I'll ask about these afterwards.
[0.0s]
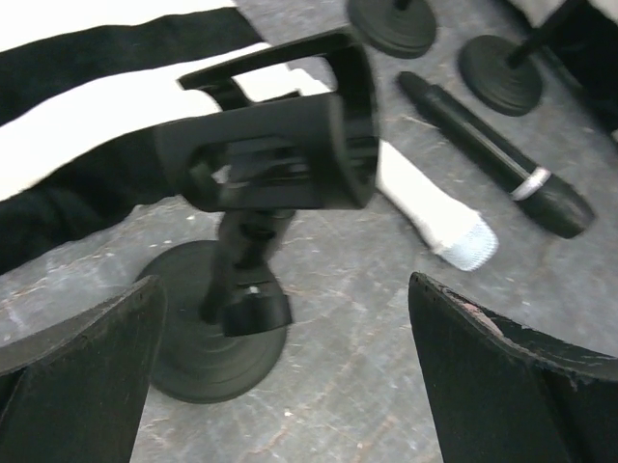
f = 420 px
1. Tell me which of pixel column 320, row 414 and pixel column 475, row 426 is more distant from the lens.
pixel column 320, row 414
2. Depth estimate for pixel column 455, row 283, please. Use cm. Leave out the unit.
37.0
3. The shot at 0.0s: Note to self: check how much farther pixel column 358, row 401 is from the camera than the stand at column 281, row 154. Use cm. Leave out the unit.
21.3
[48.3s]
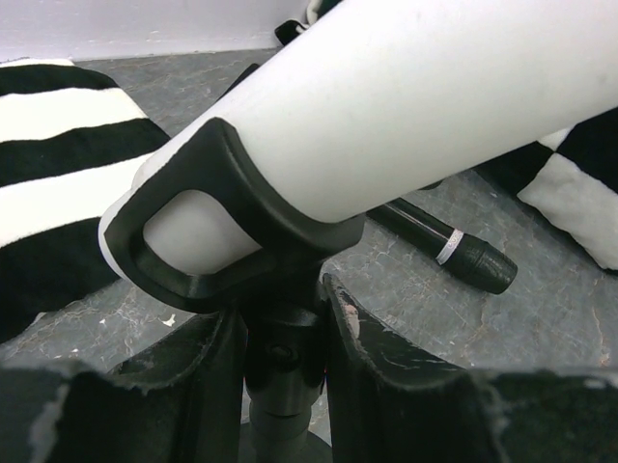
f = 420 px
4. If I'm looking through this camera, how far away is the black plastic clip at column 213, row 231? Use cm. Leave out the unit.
8.0
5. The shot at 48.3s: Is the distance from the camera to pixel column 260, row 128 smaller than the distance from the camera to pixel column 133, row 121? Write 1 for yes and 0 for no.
1
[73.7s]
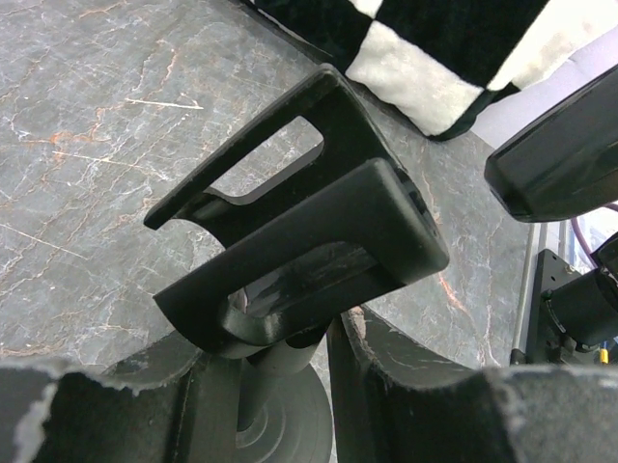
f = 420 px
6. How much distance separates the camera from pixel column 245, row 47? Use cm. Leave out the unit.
48.9
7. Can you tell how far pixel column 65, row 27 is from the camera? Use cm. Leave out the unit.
37.3
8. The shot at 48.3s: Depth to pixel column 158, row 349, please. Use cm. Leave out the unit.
8.5
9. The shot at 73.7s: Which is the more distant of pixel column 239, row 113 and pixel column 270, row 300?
pixel column 239, row 113
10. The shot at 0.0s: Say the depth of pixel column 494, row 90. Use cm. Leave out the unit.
47.2
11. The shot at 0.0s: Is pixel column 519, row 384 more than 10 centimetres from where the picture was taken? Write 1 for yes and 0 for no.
0
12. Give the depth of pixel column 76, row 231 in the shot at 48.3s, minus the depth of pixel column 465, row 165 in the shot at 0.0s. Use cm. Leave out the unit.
-14.9
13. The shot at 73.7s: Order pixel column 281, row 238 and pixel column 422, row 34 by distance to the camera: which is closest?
pixel column 281, row 238
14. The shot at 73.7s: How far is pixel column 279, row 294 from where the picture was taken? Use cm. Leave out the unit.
8.5
